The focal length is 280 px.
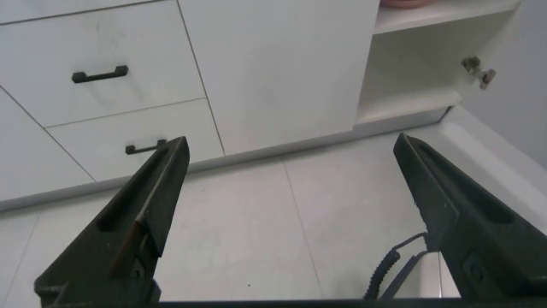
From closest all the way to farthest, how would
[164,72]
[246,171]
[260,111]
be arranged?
[164,72]
[260,111]
[246,171]

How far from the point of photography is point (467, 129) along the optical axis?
96.0cm

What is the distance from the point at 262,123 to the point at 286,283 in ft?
1.32

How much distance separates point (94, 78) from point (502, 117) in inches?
39.84

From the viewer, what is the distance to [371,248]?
2.359 ft

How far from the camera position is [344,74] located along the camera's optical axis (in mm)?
678

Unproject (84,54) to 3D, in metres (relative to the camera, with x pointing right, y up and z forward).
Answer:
(-0.346, 0.189, 0.513)

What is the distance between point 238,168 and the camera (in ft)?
2.95

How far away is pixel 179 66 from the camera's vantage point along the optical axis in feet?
1.85

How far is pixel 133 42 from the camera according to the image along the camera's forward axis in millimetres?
513

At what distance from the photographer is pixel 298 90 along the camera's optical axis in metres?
0.68

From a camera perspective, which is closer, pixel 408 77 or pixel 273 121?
pixel 273 121

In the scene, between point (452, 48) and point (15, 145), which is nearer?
point (15, 145)

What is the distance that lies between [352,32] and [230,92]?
296 millimetres

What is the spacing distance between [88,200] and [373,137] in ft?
3.07

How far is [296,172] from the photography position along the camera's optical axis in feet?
2.89

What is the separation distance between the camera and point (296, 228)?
766mm

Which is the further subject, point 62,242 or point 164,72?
point 62,242

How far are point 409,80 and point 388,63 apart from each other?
0.11 meters

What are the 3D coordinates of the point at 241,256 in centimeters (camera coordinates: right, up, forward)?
(-7.9, -25.7, 72.4)

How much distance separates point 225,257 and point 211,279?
0.06 meters

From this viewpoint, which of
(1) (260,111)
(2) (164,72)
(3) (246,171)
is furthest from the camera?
(3) (246,171)

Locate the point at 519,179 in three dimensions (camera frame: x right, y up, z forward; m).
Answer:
(0.743, -0.068, 0.828)
